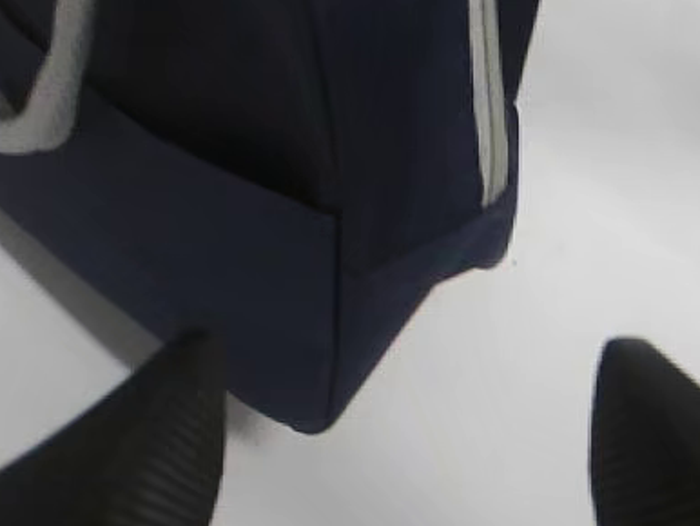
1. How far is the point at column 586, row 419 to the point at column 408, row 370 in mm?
About 77 mm
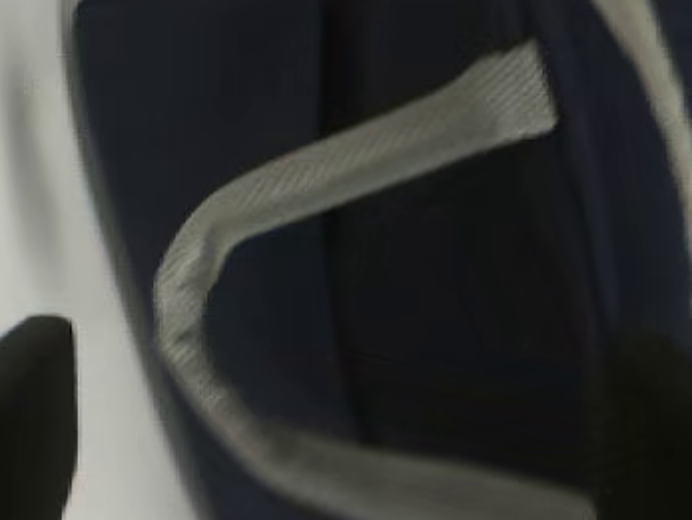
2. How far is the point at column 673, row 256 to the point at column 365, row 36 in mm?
About 86 mm
